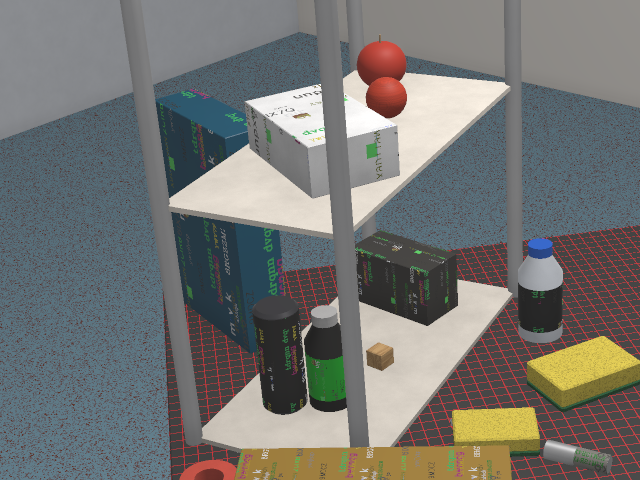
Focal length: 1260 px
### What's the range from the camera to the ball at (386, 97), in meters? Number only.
1.46

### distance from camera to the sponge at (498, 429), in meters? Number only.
1.38

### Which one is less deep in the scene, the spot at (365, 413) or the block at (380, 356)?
spot at (365, 413)

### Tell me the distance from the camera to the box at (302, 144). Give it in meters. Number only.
1.29

